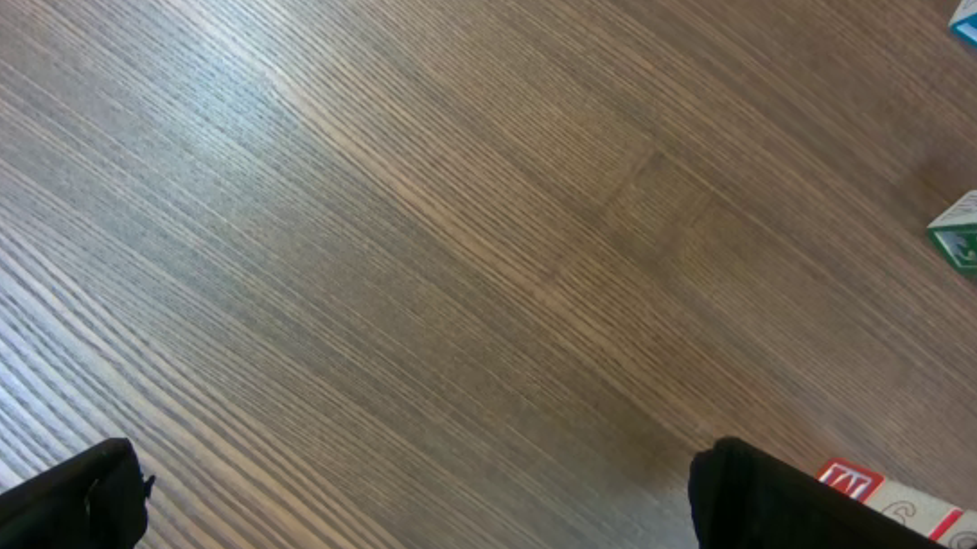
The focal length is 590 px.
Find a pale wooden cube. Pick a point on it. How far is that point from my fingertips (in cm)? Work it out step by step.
Where the fingertips would meet: pixel (423, 470), depth ≈ 9.5 cm
Pale wooden cube: pixel (967, 228), depth ≈ 27.1 cm
Ahead = object depth - fingertip depth = 27.1 - 9.5 = 17.6 cm
Right of the fingertips ≈ 25.4 cm
Down from the fingertips ≈ -5.1 cm
Distance = sqrt(ahead^2 + right^2 + down^2) = sqrt(17.6^2 + 25.4^2 + (-5.1)^2) = 31.3 cm
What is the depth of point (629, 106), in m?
0.284
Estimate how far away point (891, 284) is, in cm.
29.1
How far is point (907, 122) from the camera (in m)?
0.294
